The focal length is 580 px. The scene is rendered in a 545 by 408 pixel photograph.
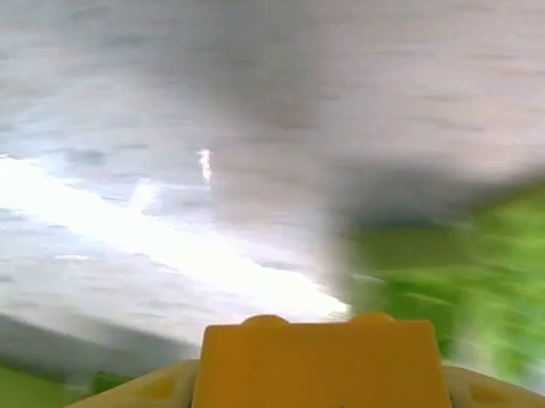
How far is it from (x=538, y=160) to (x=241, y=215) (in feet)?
0.263

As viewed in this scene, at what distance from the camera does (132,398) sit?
0.259 feet

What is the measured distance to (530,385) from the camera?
193 millimetres

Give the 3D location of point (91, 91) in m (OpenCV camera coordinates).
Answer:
(-0.039, -0.024, 0.126)

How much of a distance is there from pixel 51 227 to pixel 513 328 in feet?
0.417

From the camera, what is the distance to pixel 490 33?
13.1 centimetres

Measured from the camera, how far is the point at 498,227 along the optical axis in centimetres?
15.2

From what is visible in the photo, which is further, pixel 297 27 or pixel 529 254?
pixel 529 254

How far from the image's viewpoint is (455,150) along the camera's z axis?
0.145 m

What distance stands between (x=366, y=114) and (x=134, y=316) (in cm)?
8.0

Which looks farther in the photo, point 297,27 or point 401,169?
point 401,169

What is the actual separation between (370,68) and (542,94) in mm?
46

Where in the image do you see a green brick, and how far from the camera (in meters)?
(501, 269), 0.153 meters

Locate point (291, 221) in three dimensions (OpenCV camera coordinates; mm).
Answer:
(5, 4, 149)

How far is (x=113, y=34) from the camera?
0.121 m

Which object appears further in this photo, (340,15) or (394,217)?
(394,217)

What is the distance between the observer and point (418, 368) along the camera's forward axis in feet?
0.248

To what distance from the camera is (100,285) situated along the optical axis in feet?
0.495
